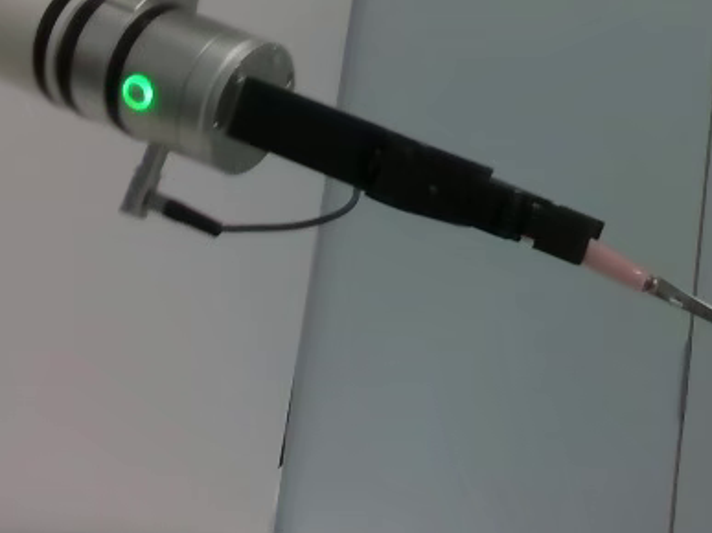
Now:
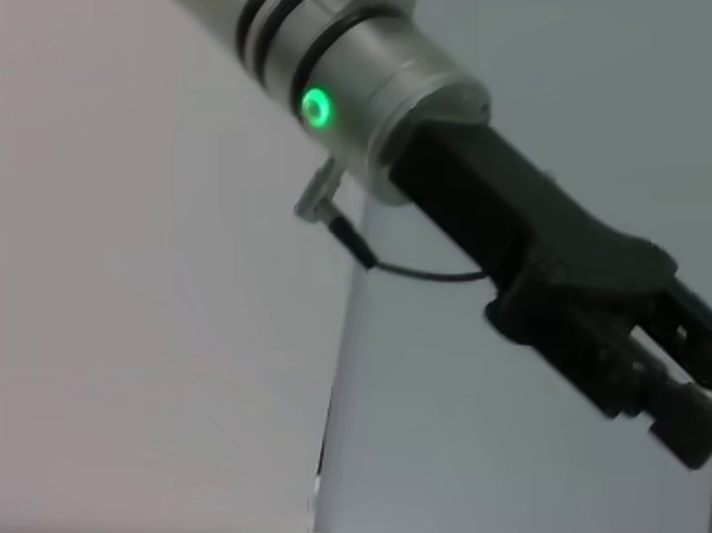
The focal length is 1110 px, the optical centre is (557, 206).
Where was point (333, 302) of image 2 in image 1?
[293, 304]
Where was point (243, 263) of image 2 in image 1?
[201, 266]
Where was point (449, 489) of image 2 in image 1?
[412, 492]
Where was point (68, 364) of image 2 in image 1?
[21, 371]
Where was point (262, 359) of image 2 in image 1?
[220, 363]
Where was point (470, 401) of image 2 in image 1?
[432, 403]
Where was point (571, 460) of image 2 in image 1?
[534, 460]
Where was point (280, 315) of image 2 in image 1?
[239, 318]
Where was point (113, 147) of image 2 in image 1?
[65, 150]
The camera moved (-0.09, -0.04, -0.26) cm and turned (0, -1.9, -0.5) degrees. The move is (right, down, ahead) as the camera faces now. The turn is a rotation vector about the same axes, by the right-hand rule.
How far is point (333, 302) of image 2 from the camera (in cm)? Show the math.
Same point in image 1: (293, 304)
Lens distortion: small
Corrected for the turn = (293, 304) rotated by (0, 1.9, 0.5) degrees = (331, 301)
Parallax in x = 331 - 333 = -2 px, too small to triangulate
Depth by eye ≈ 96.3 cm
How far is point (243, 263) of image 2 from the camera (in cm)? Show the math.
Same point in image 1: (201, 266)
Lens distortion: small
Corrected for the turn = (201, 266) rotated by (0, 1.9, 0.5) degrees = (241, 262)
Parallax in x = 241 - 243 = -2 px, too small to triangulate
Depth by eye ≈ 89.7 cm
